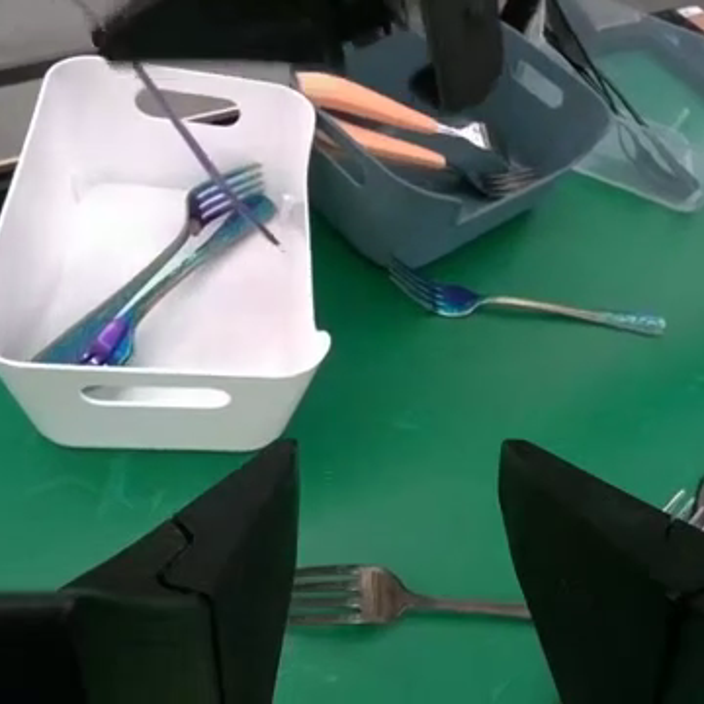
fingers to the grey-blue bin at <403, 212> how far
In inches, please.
~10.7in
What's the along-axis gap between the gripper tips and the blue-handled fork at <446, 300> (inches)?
~11.5in
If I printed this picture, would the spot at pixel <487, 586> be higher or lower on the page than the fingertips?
lower
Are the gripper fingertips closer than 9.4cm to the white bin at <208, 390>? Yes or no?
no
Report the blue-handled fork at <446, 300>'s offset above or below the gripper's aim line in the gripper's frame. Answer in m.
down: 0.047m
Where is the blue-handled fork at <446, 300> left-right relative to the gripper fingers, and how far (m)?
right: 0.054m
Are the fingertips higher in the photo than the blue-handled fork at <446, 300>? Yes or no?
no
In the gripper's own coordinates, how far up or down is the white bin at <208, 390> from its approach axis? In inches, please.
down: 1.7in
